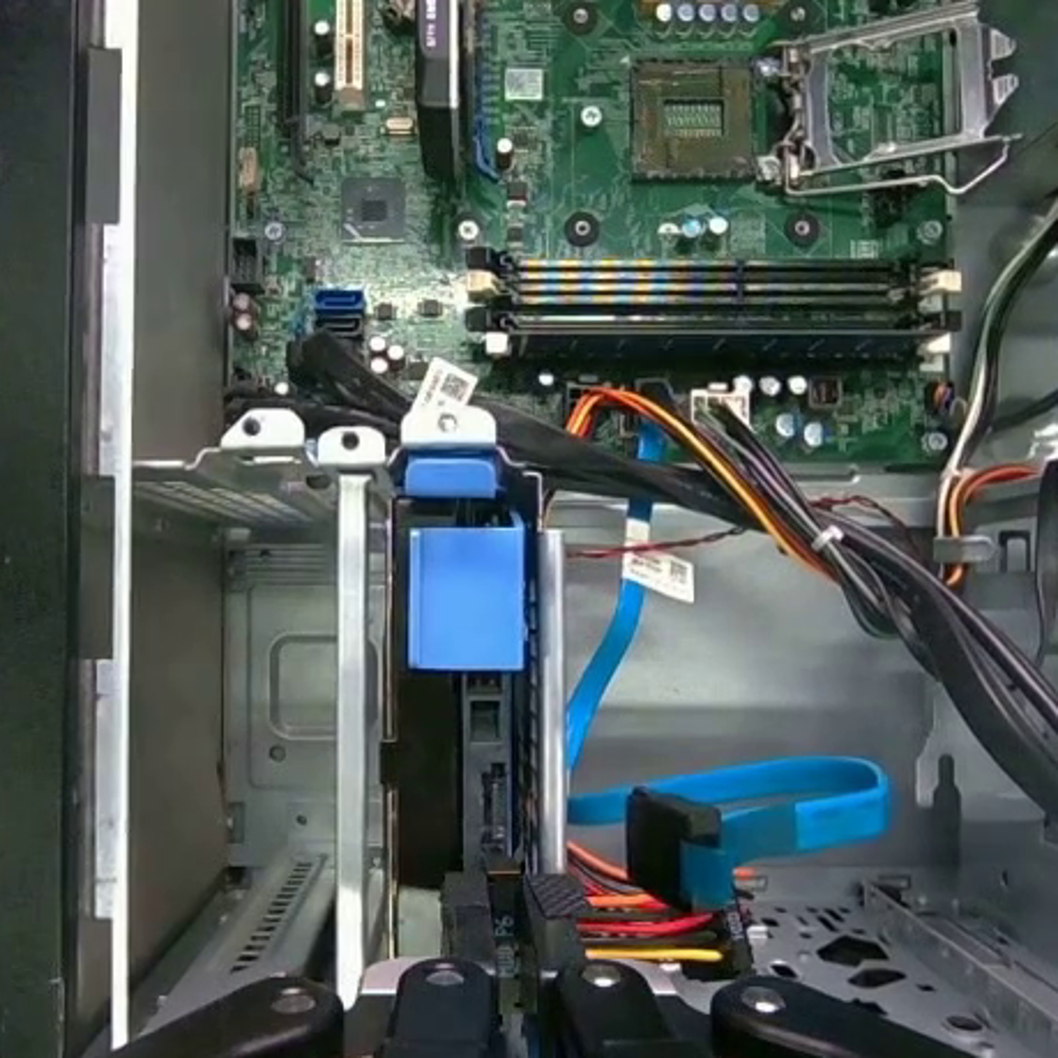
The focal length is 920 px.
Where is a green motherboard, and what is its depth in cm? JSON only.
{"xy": [621, 116], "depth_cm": 31.4}
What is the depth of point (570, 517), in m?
0.273
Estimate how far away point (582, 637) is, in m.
0.327
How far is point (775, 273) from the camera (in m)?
0.304
